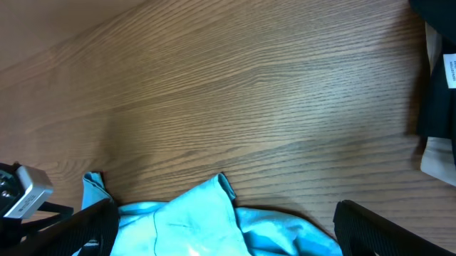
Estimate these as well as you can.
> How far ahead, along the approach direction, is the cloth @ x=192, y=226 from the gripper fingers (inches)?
~7 inches.
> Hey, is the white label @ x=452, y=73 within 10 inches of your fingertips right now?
Yes.
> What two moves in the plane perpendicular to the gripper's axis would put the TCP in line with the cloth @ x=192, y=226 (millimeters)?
49 millimeters to the left and 198 millimeters down.
